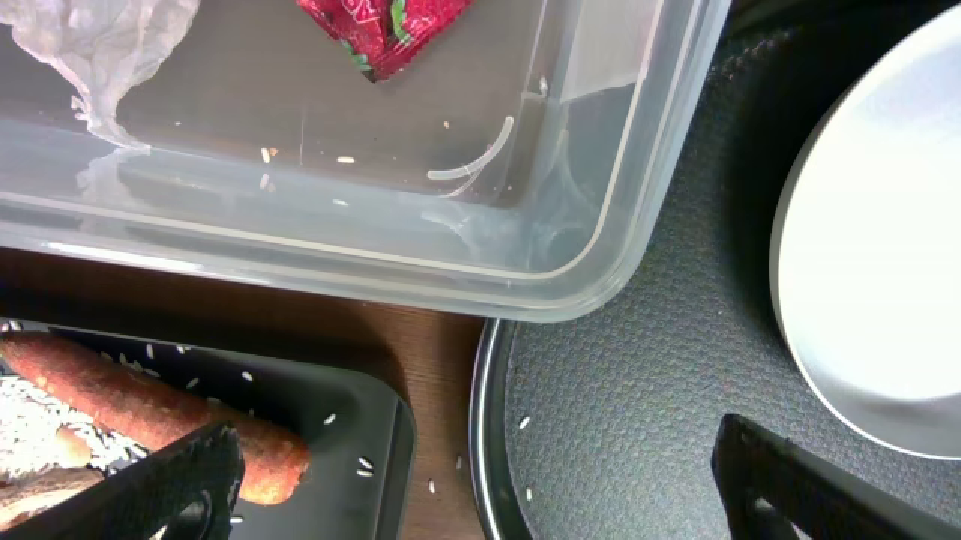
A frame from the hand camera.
1. Straight-line distance, gripper fingertips to the red wrapper in millimeters? Just the number.
139
